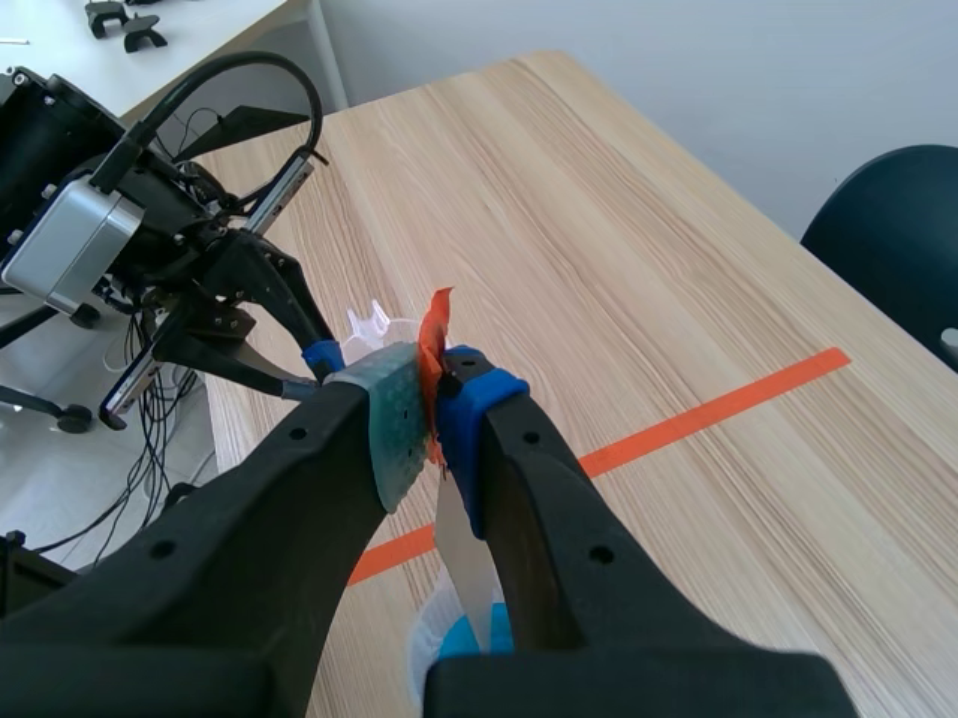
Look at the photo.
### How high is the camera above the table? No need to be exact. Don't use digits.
four hundred thirty millimetres

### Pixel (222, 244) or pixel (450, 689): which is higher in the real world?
pixel (450, 689)

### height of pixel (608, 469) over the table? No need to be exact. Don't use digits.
zero millimetres

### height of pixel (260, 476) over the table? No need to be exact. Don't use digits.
three hundred sixty-three millimetres

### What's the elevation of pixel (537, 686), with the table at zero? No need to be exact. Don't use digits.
three hundred eighty-one millimetres

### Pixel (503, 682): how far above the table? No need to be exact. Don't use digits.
three hundred eighty-one millimetres

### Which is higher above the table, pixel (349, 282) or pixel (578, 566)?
pixel (578, 566)

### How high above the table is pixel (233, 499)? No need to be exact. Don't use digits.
three hundred sixty-six millimetres

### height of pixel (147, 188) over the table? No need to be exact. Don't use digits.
two hundred seventy-seven millimetres

